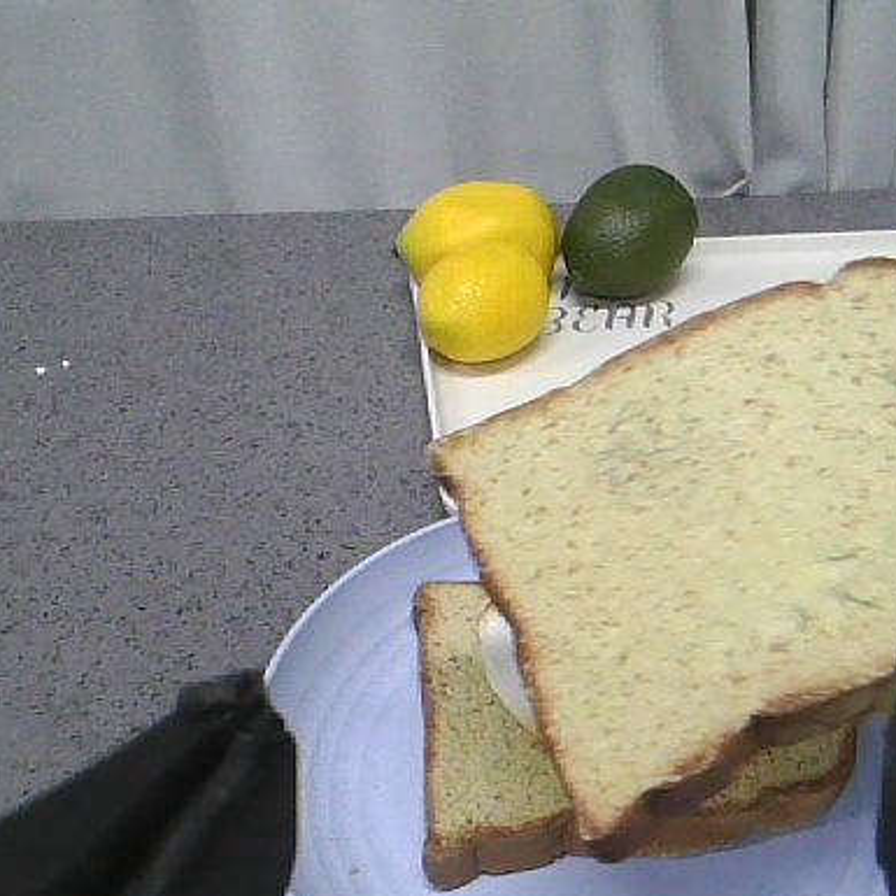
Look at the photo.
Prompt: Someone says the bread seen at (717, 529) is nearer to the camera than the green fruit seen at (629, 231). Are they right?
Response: yes

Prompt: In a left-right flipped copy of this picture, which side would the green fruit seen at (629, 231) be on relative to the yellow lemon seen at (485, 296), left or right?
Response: left

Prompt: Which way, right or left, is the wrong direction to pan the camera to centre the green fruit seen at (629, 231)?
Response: left

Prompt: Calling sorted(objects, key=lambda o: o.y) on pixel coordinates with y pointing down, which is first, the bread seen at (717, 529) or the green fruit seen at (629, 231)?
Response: the green fruit

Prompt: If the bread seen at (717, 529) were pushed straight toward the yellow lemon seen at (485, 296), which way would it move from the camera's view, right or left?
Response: left

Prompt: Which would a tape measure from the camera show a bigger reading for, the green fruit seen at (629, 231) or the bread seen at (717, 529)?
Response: the green fruit

